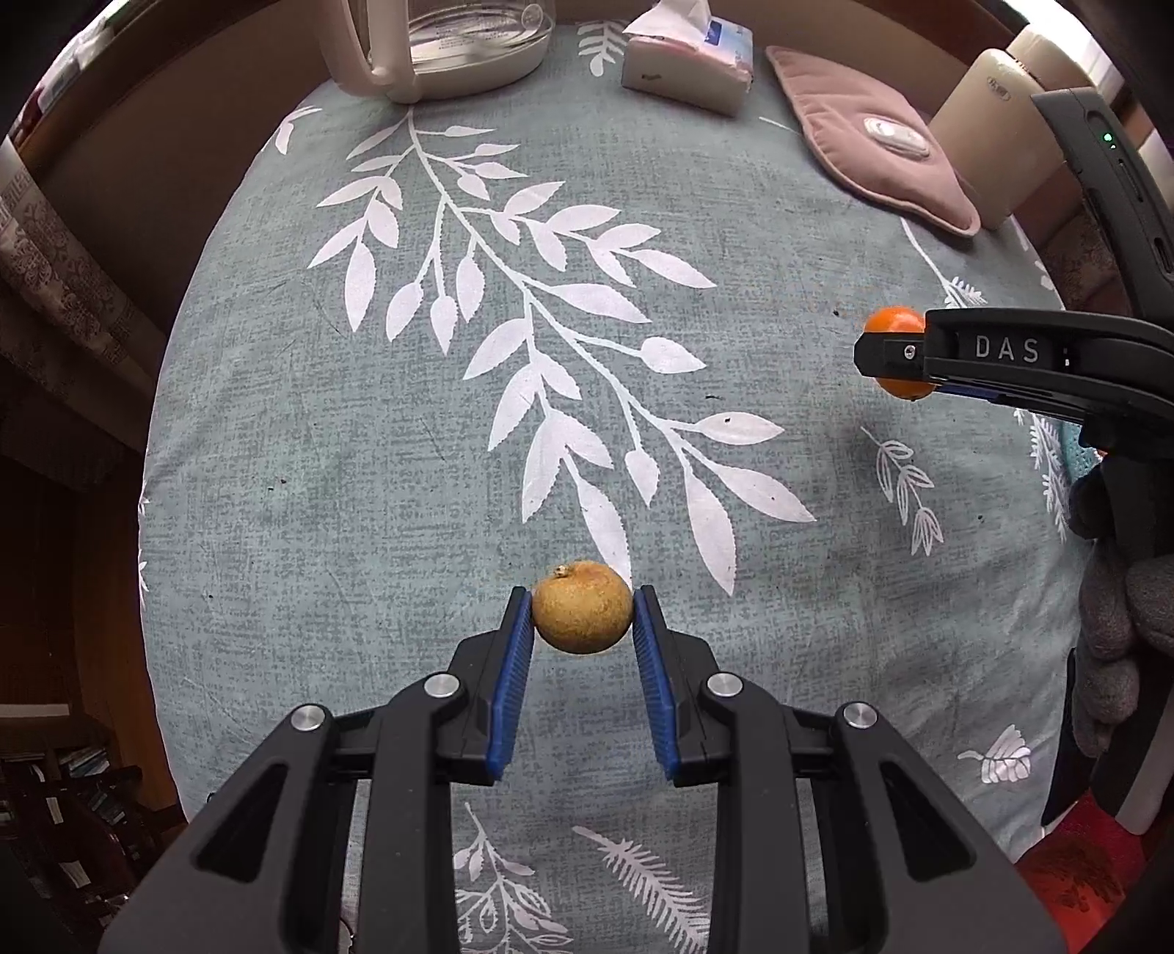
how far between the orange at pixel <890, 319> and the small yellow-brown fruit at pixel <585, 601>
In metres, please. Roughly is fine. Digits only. 0.16
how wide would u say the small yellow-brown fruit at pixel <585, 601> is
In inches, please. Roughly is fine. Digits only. 1
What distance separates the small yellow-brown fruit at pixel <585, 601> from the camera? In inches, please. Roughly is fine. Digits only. 4
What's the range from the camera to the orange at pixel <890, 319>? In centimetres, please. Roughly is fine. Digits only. 15
